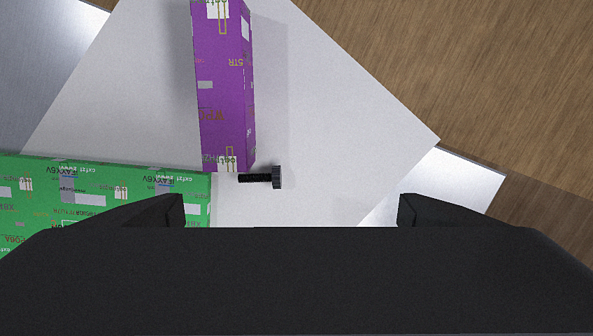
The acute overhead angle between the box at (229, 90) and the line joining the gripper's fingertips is 89°.
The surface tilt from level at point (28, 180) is 0°.
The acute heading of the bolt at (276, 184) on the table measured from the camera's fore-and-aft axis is 83°.
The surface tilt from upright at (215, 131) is 90°.
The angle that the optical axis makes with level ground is 76°.
